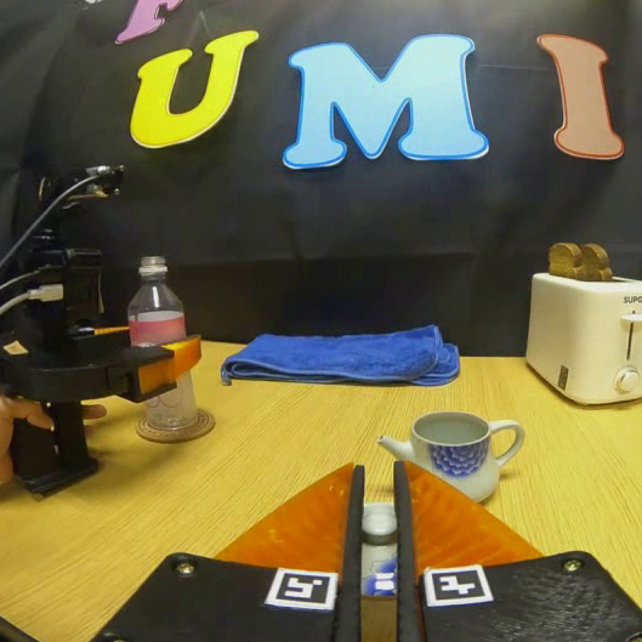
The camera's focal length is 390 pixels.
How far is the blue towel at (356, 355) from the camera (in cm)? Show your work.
True size ~ 34.3 cm
Edges: (231, 355), (458, 355)
Size in the image = 458 - 231 = 227 px
Depth = focal length * true size / size in the image = 390 * 34.3 / 227 = 58.9 cm
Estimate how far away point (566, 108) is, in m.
0.557
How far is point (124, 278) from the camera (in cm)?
70.3
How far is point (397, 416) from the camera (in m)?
0.423
